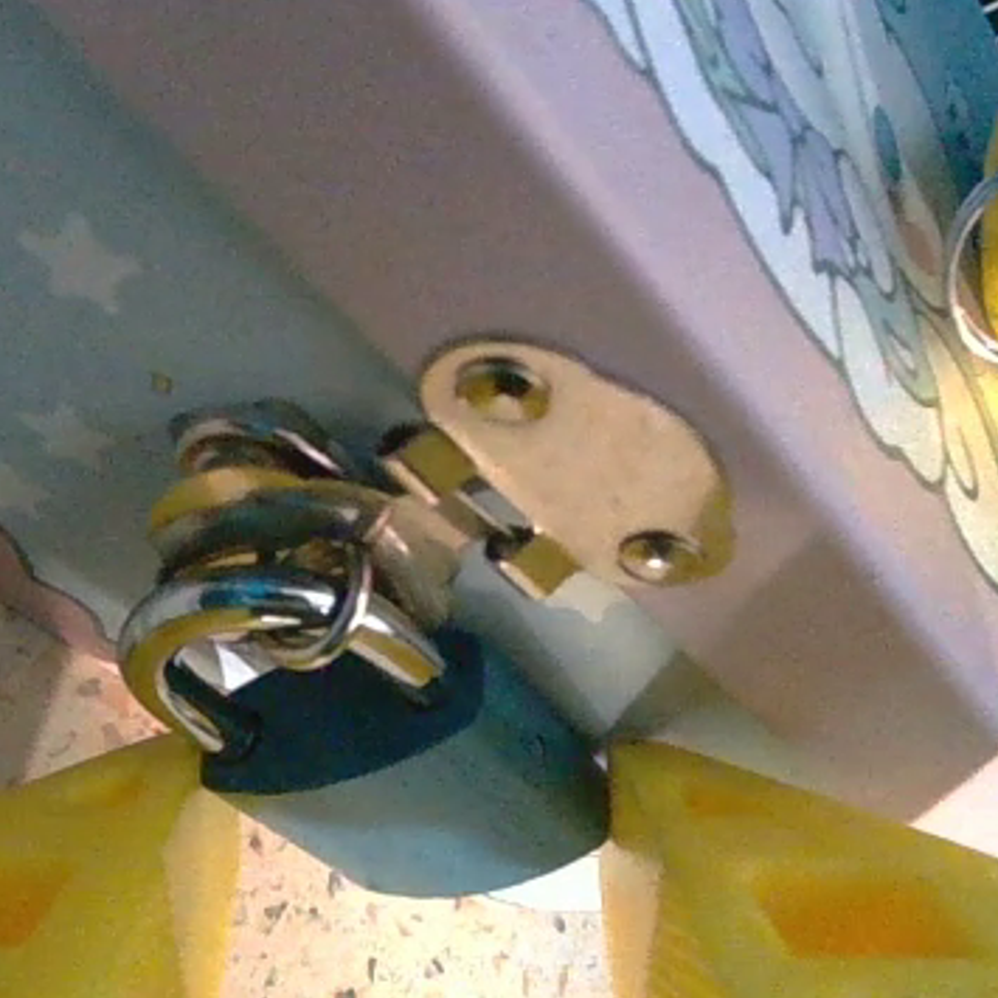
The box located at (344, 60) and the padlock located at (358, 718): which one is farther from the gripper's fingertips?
box
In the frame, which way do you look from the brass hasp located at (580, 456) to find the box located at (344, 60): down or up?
up
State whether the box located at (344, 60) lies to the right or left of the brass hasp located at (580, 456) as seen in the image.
left
